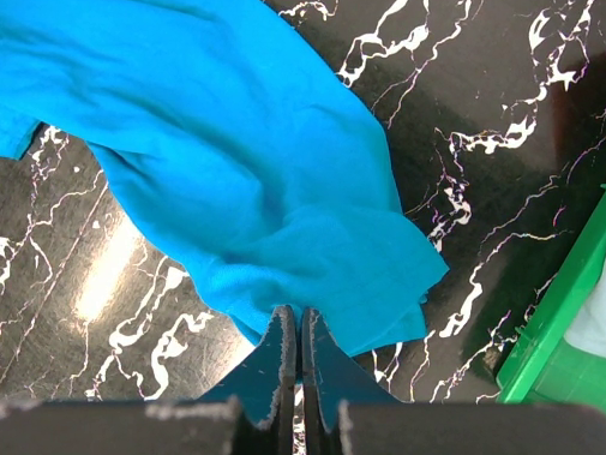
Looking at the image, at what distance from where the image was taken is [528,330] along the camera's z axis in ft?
1.154

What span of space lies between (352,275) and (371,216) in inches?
1.83

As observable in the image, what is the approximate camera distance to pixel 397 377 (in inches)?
15.13

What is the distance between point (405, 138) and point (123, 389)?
0.323 metres

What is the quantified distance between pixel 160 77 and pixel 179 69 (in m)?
0.017

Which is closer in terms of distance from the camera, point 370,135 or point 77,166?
point 370,135

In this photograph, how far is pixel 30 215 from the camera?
0.404 m

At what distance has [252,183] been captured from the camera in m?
0.367

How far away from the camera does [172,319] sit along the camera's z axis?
399 millimetres

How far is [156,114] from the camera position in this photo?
37.3cm

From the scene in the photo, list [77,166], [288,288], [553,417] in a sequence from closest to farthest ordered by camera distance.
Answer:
[553,417] < [288,288] < [77,166]

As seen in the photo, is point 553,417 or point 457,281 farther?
point 457,281

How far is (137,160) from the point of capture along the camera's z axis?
1.233 ft

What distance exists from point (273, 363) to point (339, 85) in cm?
30.0

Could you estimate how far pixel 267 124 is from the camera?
37.4 centimetres

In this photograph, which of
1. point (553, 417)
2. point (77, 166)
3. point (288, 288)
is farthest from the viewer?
point (77, 166)

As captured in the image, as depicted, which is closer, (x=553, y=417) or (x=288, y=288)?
(x=553, y=417)

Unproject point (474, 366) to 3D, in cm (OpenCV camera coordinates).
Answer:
(14.1, 11.4, 37.8)

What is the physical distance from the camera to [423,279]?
0.352 m

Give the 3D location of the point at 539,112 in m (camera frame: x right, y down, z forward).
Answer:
(0.179, -0.087, 0.359)

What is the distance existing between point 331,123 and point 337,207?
0.211ft

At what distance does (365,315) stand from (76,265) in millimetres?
251

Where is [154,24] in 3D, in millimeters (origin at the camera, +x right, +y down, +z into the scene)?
(-115, -157, 373)
